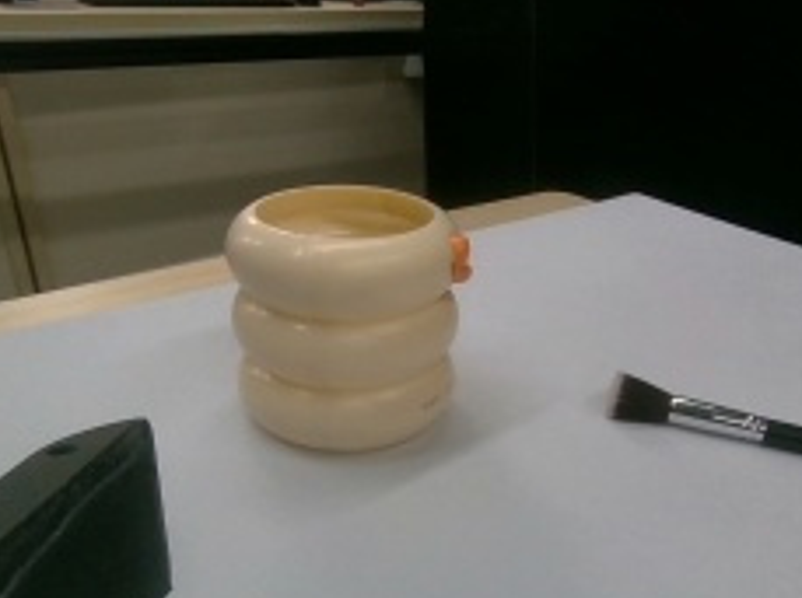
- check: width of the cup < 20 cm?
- yes
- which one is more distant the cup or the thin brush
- The thin brush is deeper.
